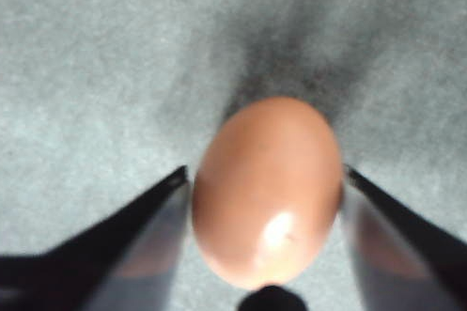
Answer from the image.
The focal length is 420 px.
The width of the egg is 40 mm.
